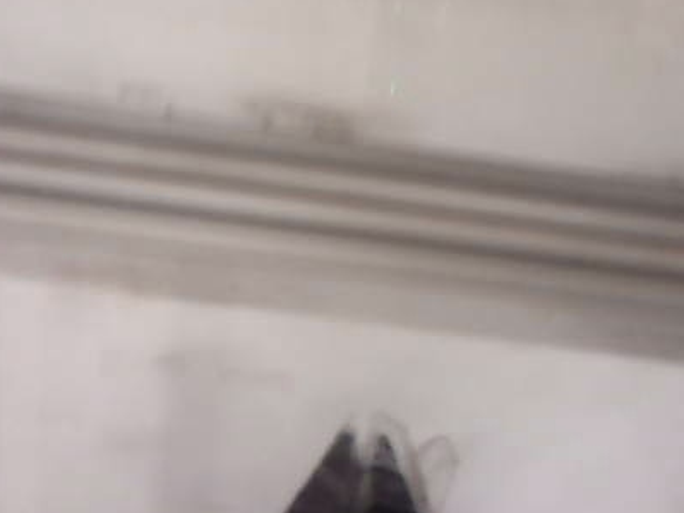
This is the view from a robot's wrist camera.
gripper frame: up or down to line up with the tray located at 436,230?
down

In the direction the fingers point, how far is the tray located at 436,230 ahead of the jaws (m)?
0.288 meters

